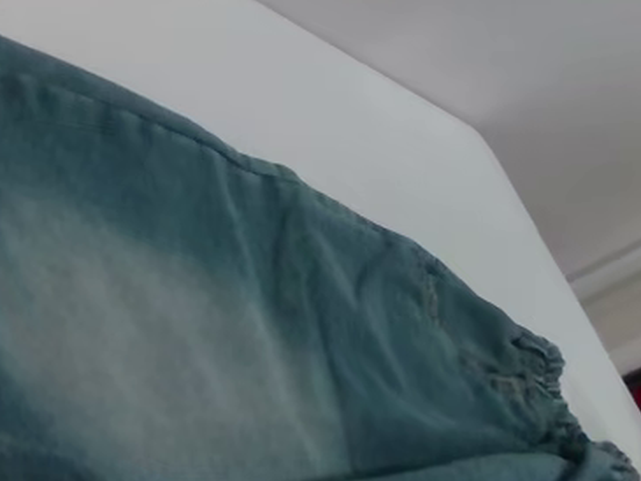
Q: The spot at <501, 127> — depth? Roughly is fine.
A: 90 centimetres.
Q: ok so the spot at <230, 74> and the spot at <497, 288>, which one is further away from the camera in this shot
A: The spot at <497, 288>.
Q: nearer the camera? the spot at <197, 450> or the spot at <218, 134>
A: The spot at <197, 450>.
